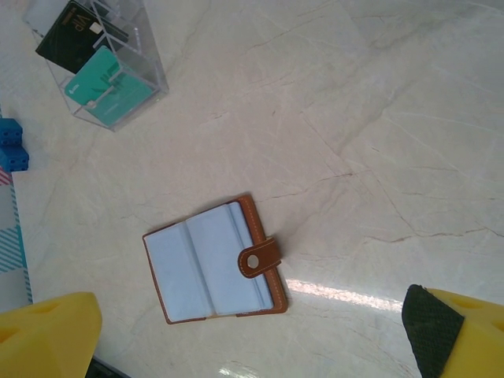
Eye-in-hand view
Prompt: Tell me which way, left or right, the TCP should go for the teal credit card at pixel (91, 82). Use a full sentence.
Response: In this image, the teal credit card at pixel (91, 82) sits on the gripper's left.

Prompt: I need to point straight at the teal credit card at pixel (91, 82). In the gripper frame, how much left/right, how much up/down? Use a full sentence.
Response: The in-plane displacement from the gripper axis to the teal credit card at pixel (91, 82) amounts to 15.8cm left and 3.4cm up.

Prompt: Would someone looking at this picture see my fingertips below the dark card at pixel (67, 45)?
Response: Yes.

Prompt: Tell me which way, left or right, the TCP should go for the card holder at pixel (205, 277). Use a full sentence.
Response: In this image, the card holder at pixel (205, 277) sits on the gripper's left.

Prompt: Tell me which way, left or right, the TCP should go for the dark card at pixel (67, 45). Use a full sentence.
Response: In this image, the dark card at pixel (67, 45) sits on the gripper's left.

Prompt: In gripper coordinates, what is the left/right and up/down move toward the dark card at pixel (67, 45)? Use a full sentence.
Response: The alignment correction needed for the dark card at pixel (67, 45) in the tool frame is 18.0cm left and 6.7cm up.

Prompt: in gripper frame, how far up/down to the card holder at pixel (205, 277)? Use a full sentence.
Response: In the end effector's frame, the vertical correction needed to align with the card holder at pixel (205, 277) is 13.4cm down.

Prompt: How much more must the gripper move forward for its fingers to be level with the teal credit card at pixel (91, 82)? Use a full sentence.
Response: Projected onto the approach axis, the distance from the fingertips to the teal credit card at pixel (91, 82) comes to 25.2cm.

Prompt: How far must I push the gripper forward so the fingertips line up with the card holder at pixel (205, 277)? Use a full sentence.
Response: Counting only the direction the gripper points, the card holder at pixel (205, 277) is ahead of the jaw tips by 16.1cm.

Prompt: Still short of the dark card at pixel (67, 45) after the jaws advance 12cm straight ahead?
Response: Yes

